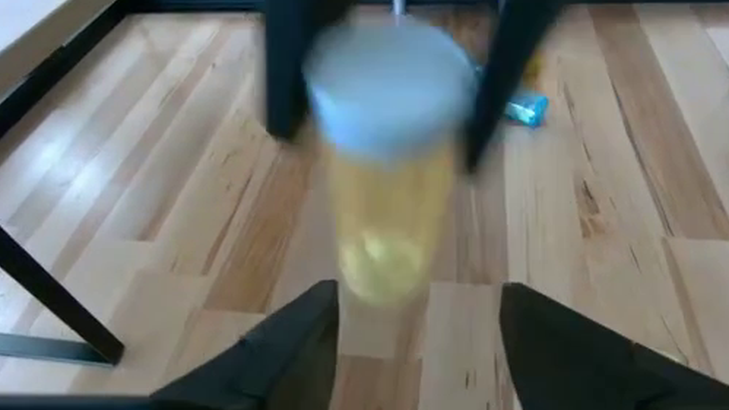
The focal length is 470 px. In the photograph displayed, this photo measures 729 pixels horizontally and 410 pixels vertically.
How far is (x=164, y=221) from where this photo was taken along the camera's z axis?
1.050 ft

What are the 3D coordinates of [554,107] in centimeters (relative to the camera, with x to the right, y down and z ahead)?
(14.7, -7.6, 36.2)

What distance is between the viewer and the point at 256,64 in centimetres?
44.9

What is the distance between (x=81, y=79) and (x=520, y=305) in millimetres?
496

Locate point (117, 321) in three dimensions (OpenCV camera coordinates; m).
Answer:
(-0.139, 0.066, 0.269)

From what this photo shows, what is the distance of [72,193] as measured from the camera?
349 millimetres

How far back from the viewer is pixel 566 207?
0.955ft

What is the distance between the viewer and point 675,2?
0.46 metres

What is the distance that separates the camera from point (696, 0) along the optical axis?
452 millimetres

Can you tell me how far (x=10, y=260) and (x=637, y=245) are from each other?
1.000 ft

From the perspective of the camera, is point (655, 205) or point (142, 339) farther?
point (655, 205)

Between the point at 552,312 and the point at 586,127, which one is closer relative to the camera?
the point at 552,312

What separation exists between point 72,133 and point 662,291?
1.455 feet

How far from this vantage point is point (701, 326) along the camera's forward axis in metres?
0.23

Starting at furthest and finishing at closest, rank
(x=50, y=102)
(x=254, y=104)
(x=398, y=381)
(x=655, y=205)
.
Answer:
(x=50, y=102) > (x=254, y=104) > (x=655, y=205) > (x=398, y=381)

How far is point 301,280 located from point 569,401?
0.699 feet

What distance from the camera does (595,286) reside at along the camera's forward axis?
251 millimetres

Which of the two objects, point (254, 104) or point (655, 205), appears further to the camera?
point (254, 104)

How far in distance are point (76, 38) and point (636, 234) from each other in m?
0.53

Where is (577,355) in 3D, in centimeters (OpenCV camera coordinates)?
(3.3, 2.3, 7.0)

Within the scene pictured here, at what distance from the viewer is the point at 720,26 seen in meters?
0.42

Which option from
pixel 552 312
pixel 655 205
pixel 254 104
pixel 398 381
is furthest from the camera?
pixel 254 104

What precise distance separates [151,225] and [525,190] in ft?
0.81
